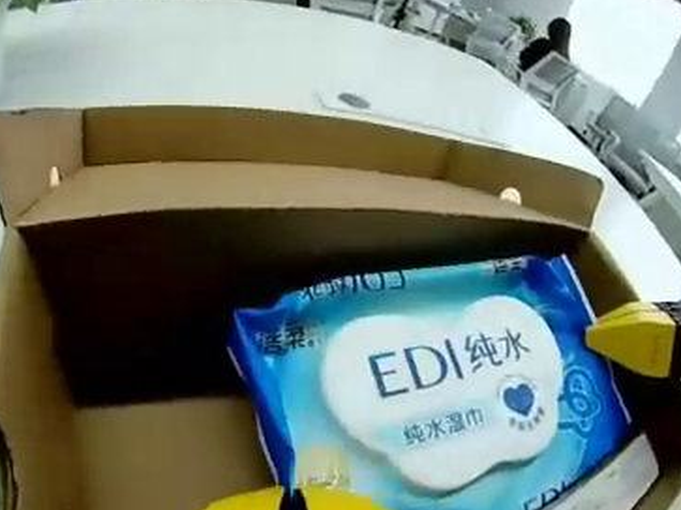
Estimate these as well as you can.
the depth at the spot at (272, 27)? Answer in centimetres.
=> 62.0 centimetres
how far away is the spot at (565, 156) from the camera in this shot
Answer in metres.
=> 0.648 metres
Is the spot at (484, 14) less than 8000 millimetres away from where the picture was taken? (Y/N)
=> Y
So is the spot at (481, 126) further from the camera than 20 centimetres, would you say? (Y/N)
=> Y
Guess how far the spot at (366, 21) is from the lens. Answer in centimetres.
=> 90.3 centimetres
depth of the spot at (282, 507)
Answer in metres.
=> 0.088 metres
